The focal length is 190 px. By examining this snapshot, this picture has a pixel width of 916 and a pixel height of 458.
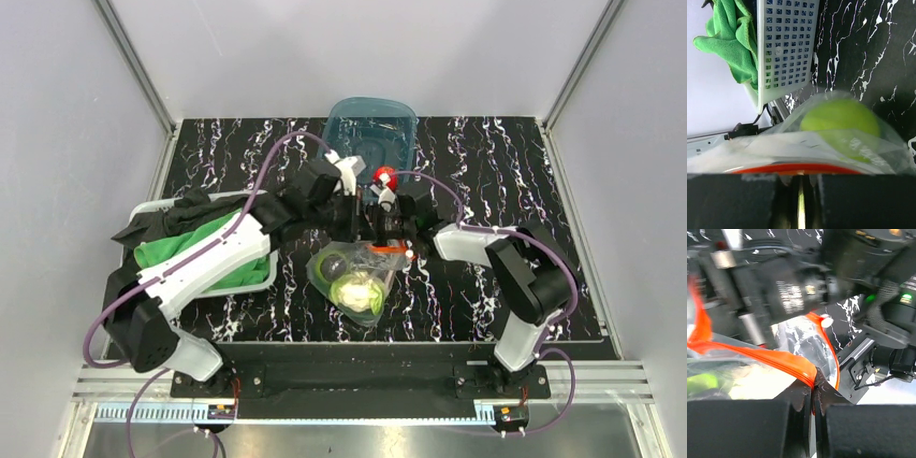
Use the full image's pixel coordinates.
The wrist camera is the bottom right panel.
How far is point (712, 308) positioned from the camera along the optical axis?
149 millimetres

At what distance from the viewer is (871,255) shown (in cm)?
10.6

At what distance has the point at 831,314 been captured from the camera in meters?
0.416

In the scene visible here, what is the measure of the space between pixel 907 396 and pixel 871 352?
310mm

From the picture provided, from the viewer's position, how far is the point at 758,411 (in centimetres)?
3.3

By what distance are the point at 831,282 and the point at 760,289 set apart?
0.184ft

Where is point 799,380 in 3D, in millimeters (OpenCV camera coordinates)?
(-1, 21, 107)

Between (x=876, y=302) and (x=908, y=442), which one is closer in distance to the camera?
(x=908, y=442)

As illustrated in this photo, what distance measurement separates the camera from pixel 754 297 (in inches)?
5.32

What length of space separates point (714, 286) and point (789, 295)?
0.055 meters

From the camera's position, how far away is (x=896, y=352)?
1.415 feet

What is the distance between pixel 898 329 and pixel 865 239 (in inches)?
3.74

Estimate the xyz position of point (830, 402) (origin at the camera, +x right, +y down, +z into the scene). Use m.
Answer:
(0.012, 0.024, 0.075)

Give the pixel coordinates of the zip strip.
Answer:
[772, 358]

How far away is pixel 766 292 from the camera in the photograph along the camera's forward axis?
0.463 ft

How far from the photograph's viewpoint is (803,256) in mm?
146

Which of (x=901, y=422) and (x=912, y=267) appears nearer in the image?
(x=901, y=422)
